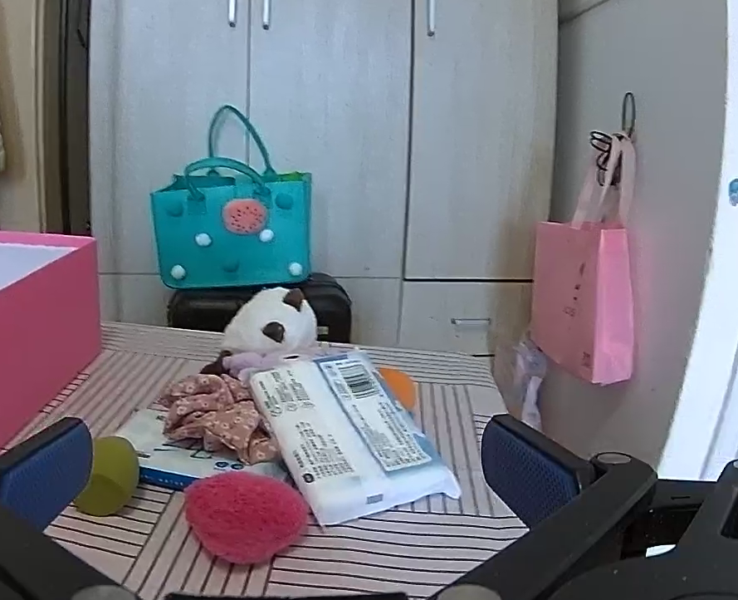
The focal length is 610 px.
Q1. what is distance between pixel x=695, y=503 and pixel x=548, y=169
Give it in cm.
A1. 138.7 centimetres

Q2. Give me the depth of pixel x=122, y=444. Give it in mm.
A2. 340 millimetres

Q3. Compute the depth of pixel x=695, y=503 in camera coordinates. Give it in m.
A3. 0.083 metres

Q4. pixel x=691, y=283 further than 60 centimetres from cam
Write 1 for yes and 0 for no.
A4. 1

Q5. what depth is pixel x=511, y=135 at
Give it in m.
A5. 1.345 metres

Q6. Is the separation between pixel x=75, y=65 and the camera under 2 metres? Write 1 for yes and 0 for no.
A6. 1

